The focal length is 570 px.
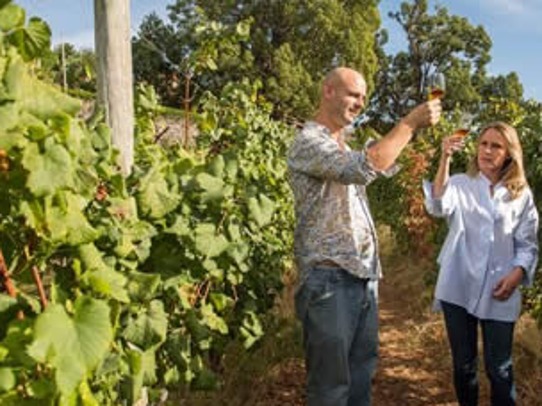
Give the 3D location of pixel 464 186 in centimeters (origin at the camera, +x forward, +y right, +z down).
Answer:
(315, 108, -9)

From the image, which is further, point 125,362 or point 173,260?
point 173,260

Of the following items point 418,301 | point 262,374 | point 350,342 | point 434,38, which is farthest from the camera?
point 434,38

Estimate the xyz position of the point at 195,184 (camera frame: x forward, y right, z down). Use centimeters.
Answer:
(223, -29, -7)

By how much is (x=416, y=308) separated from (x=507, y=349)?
3.61 metres

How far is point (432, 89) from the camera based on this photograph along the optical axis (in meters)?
2.58

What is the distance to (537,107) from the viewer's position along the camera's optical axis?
5801mm

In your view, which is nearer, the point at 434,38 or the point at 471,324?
the point at 471,324

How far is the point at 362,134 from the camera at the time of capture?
31.4 ft

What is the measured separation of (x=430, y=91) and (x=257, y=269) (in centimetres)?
181

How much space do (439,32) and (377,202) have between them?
88.5 ft

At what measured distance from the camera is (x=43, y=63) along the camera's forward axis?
48.8 inches

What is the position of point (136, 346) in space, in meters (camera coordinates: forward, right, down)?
(1.77, -0.41, 0.44)

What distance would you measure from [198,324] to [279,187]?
100 inches

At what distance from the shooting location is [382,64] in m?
37.6

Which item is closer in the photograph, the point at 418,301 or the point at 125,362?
the point at 125,362

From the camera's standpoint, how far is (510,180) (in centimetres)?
304

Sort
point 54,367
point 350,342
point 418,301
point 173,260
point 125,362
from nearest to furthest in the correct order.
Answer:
point 54,367 < point 125,362 < point 173,260 < point 350,342 < point 418,301

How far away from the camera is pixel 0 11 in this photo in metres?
0.95

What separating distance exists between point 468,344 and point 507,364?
0.74ft

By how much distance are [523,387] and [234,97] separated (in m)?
3.36

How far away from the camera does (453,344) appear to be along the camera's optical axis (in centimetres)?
306

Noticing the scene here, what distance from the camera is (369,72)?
3074cm
